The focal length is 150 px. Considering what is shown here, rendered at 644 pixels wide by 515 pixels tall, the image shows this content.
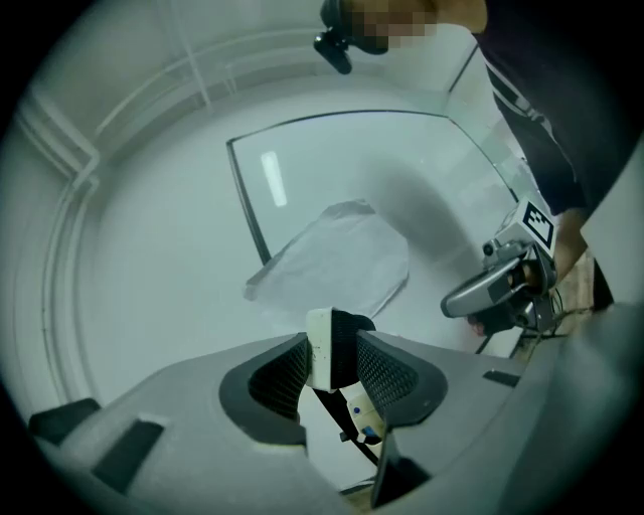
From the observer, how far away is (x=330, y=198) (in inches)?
12.67

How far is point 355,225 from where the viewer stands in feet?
0.962

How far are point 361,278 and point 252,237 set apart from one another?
0.752 ft

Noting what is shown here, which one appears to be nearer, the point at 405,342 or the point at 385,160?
the point at 405,342

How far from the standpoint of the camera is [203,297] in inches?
9.85

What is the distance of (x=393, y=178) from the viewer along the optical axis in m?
0.354

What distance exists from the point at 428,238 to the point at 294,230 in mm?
304

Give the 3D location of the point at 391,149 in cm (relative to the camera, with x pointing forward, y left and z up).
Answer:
(38.7, -20.4, 32.9)

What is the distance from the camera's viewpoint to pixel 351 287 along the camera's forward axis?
0.898ft

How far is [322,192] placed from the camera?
32.5 cm

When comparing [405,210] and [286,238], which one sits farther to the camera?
[405,210]

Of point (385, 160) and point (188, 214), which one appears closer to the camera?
point (188, 214)

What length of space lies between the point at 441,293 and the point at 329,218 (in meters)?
0.296

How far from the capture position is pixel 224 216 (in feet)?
0.974

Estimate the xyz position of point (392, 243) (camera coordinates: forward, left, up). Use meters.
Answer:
(0.287, -0.135, 0.025)

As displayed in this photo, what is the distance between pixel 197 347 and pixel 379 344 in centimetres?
34.4

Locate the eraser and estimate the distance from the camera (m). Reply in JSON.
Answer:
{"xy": [319, 348], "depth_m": 0.096}

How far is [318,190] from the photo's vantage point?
0.326 metres
